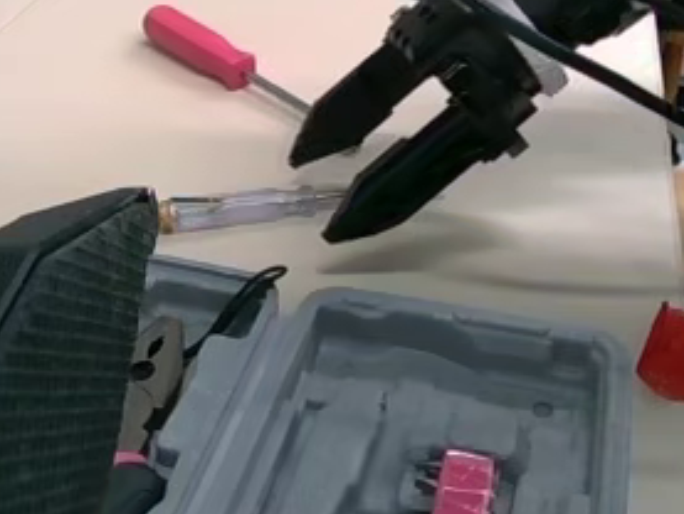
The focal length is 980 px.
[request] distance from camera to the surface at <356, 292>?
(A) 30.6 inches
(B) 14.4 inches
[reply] B
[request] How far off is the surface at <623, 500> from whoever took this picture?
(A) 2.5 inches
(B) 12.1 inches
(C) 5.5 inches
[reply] B
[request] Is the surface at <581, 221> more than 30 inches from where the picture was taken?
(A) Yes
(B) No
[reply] B
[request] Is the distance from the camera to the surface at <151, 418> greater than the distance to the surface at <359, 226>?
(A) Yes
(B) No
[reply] B
